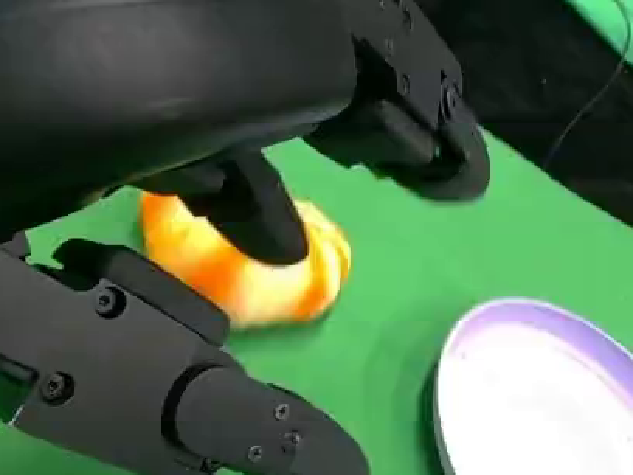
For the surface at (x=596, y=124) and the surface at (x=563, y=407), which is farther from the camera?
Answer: The surface at (x=596, y=124).
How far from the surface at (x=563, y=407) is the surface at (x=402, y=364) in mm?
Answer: 108mm.
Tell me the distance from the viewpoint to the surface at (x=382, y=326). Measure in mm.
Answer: 331mm.
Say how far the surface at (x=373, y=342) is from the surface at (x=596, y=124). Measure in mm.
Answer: 633mm.
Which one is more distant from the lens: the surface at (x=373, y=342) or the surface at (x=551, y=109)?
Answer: The surface at (x=551, y=109).
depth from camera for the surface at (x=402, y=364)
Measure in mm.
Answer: 318mm.
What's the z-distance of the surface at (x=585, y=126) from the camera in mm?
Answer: 810mm.
